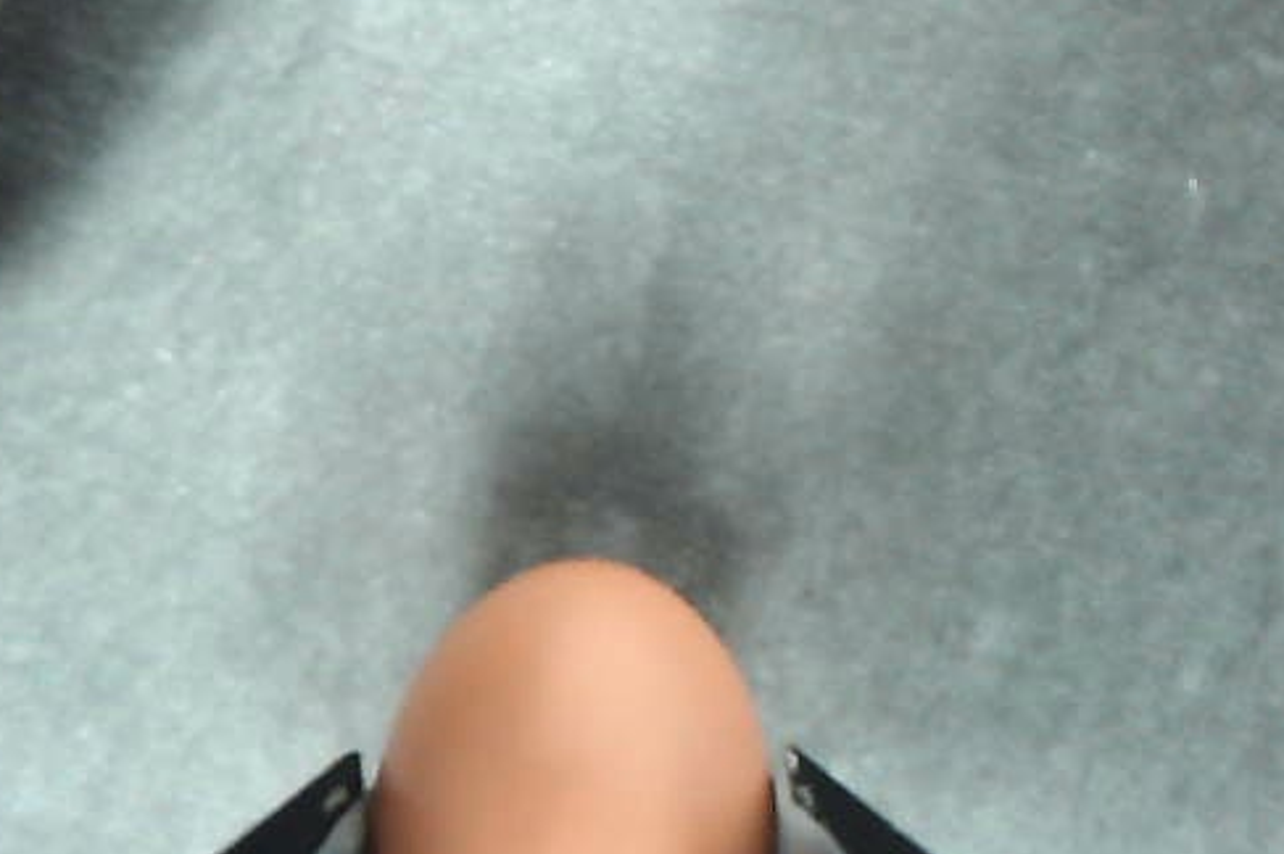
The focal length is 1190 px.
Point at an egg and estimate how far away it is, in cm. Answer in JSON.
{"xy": [570, 802], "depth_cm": 10.6}
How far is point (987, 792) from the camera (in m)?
0.147
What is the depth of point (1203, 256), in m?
0.137
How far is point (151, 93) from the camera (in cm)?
14.4
